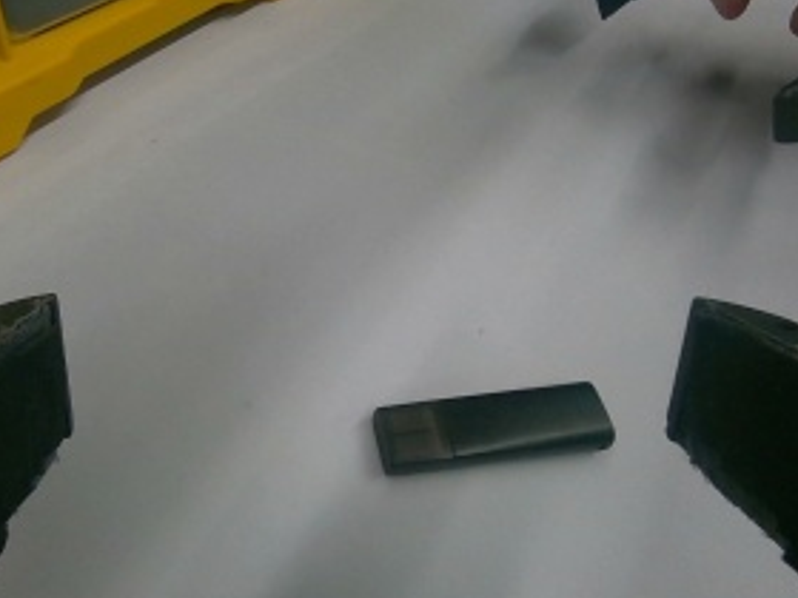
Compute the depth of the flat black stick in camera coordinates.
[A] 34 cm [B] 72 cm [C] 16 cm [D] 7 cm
C
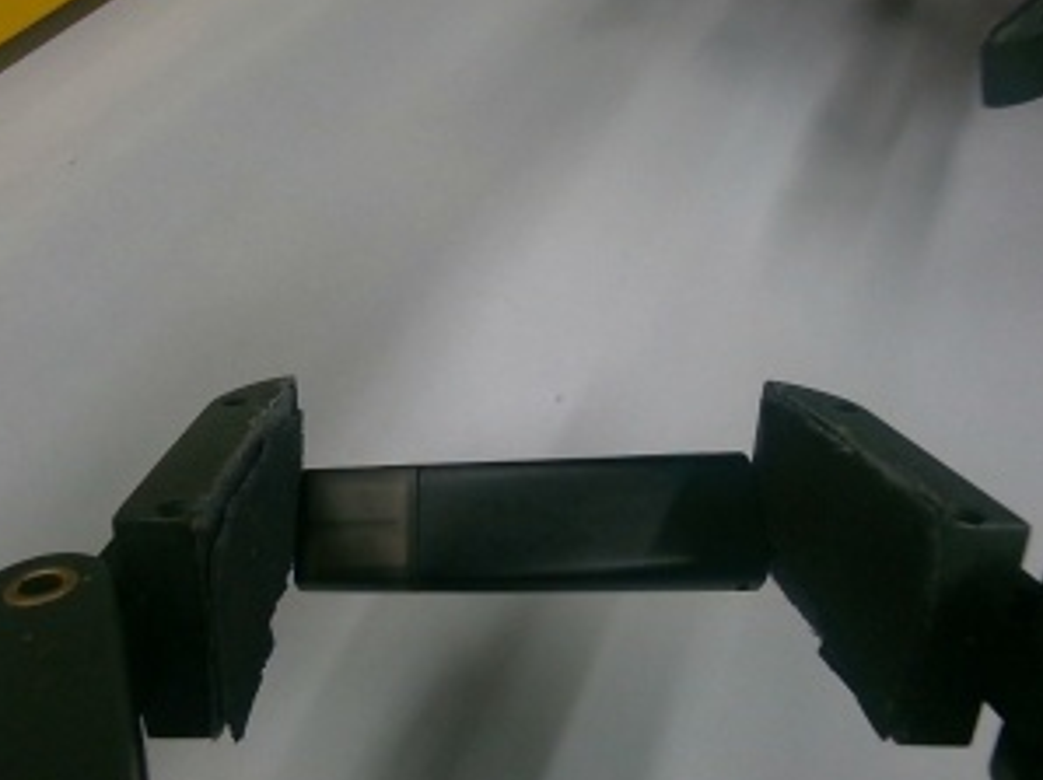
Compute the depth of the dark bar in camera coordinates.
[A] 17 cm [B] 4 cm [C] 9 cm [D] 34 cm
C
